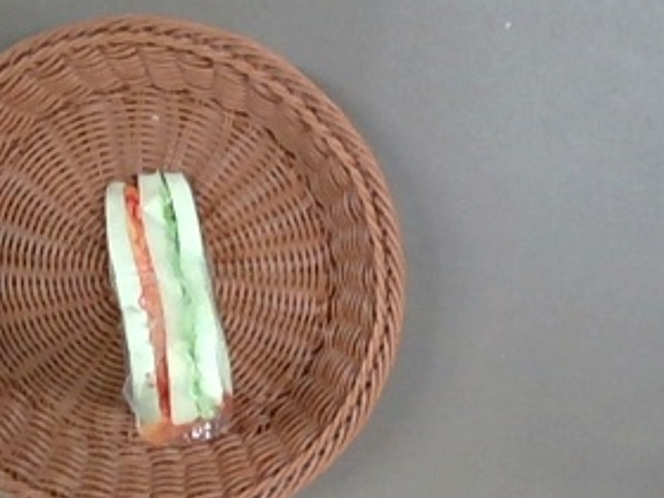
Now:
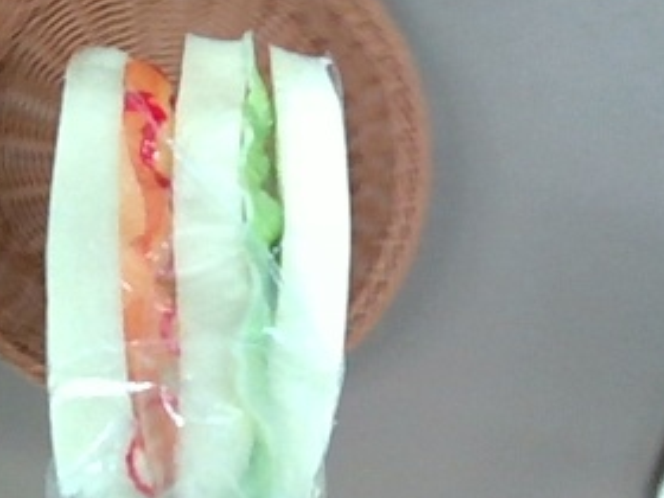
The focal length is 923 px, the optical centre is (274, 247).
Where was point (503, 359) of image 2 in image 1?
[495, 454]
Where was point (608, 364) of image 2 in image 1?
[598, 452]
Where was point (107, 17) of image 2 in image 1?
[86, 144]
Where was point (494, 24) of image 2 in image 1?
[455, 128]
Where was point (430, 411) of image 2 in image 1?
out of view
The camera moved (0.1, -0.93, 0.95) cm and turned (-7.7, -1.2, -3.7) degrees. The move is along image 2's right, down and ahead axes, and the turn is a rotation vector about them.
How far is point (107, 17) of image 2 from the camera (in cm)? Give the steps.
Match in image 1: (86, 144)
Lens distortion: small
With the camera's turn undone = (86, 144) rotated by (7.7, 1.2, 3.7) degrees = (113, 5)
Parallax in y = 5 - 17 = -12 px
Pixels from centre = 5 - 247 = -242 px
Depth = (focal length · move down - pixels from centre · move ahead) / parallax = (923 · (-0.93) - (-242) · 0.95) / (-12) = (-858.39 - (-229.9)) / (-12) = -628.49 / (-12) = 52.4 cm
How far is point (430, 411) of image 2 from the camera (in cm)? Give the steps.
Match in image 1: out of view, so can't triangulate
Depth ≈ 59.0 cm
